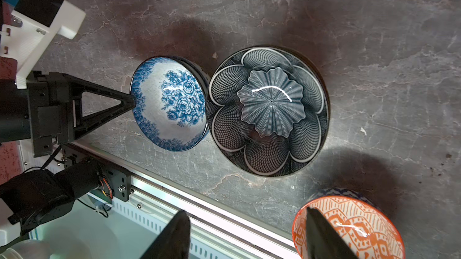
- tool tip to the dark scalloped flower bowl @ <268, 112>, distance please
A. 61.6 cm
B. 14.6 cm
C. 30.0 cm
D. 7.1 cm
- B
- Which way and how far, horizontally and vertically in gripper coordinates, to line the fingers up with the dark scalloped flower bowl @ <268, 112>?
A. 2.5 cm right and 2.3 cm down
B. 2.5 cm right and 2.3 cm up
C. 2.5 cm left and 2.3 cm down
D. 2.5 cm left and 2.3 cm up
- A
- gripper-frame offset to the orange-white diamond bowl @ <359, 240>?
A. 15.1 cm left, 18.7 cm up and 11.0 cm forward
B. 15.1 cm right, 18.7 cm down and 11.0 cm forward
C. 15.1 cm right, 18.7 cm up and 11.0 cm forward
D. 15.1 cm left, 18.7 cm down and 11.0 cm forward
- B
